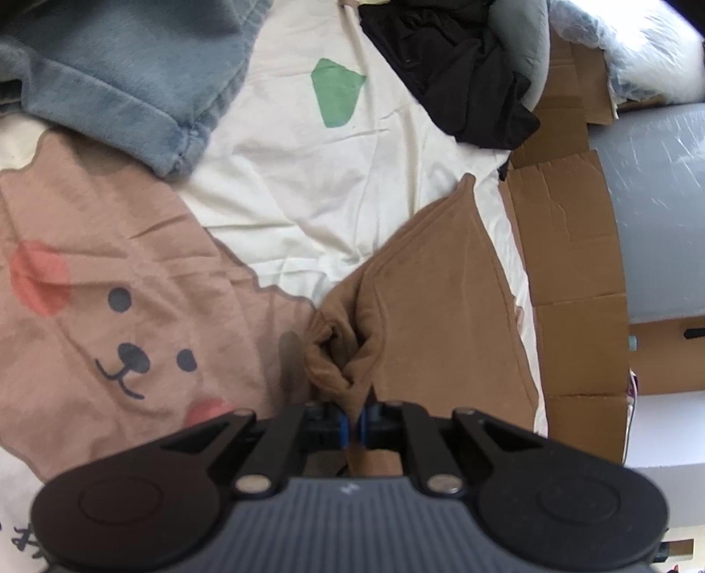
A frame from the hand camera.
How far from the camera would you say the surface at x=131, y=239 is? roughly 123 mm
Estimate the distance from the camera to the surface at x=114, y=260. roughly 110 mm
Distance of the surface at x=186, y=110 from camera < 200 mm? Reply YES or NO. YES
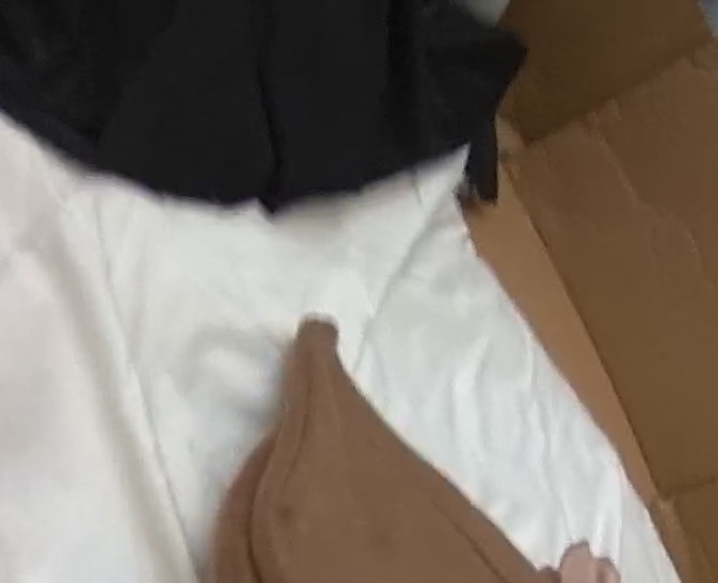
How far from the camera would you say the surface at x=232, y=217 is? roughly 284 mm
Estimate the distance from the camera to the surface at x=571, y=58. roughly 509 mm
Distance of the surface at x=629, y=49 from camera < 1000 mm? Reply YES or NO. YES
